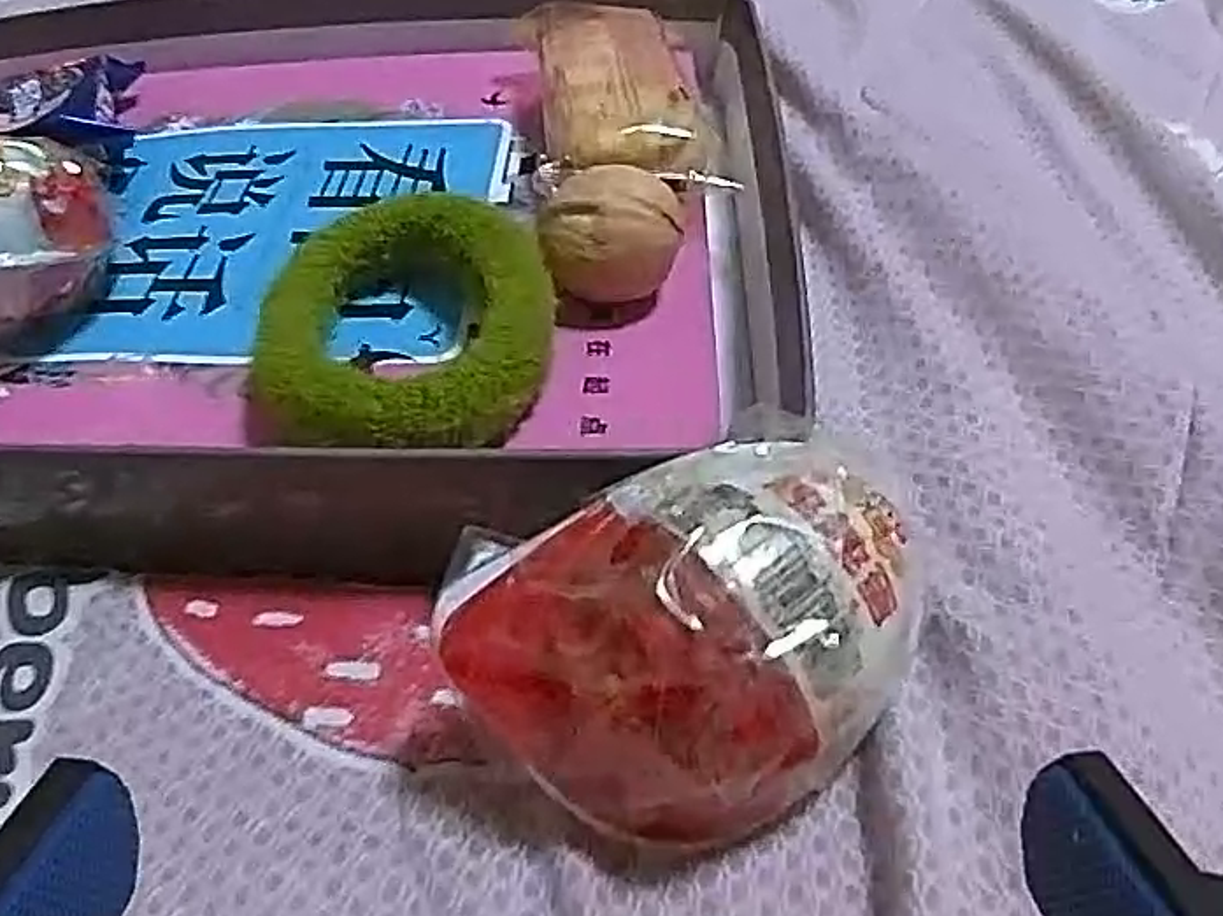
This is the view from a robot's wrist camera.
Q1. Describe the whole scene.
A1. An open brown box sits on a pale lilac printed cloth, with a pink and blue book with Chinese writing, a fuzzy green ring, a walnut and some wrapped items inside it. A shiny clear package with red contents rests on the cloth beside the box. The dark blue tips of a gripper show at the bottom corners.

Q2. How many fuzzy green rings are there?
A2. Just one

Q3. Work out how far the lilac strawberry-print bedspread @ 1036,316 is from the camera's viewpoint. Report lengths in cm.
A3. 24.6

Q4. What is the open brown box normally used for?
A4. Holding or storing things

Q5. whats closer to the camera the walnut @ 613,229 or the tray @ 176,481
A5. tray

Q6. Let's figure out how wide the walnut @ 613,229 is. Report lengths in cm.
A6. 3.5

